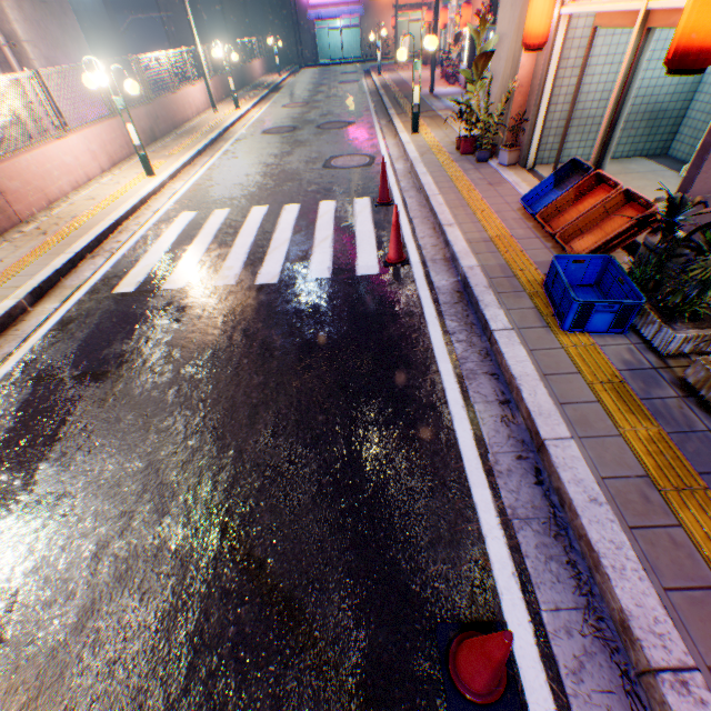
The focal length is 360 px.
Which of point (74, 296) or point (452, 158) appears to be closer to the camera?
point (74, 296)

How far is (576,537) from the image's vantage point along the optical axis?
7.98 feet

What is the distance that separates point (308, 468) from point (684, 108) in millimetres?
9899

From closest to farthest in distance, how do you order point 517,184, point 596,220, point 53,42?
1. point 596,220
2. point 517,184
3. point 53,42

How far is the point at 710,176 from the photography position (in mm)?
3553

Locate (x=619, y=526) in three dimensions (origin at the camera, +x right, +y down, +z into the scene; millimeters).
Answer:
(1721, 1112, 2318)

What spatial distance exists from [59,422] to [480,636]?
13.5 ft

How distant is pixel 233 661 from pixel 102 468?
202 cm

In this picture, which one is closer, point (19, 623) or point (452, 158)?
point (19, 623)

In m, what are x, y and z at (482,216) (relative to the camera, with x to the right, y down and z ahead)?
(2.14, -2.34, 5.97)

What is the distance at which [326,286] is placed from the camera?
5.13 meters

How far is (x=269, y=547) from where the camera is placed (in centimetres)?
258

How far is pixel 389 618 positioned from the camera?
2.22m

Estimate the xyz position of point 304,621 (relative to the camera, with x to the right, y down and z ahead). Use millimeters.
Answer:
(-318, 1675, 2238)

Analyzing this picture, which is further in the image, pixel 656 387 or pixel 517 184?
pixel 517 184

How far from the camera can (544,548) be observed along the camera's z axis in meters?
2.43

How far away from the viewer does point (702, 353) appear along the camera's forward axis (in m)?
3.37

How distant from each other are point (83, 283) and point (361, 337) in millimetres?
4755

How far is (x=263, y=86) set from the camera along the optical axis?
76.5 ft

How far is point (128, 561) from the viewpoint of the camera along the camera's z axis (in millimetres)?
2574

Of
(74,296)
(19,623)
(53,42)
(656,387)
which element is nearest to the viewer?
(19,623)

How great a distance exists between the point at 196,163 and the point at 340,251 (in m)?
7.72

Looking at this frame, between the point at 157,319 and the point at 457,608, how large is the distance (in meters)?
4.69
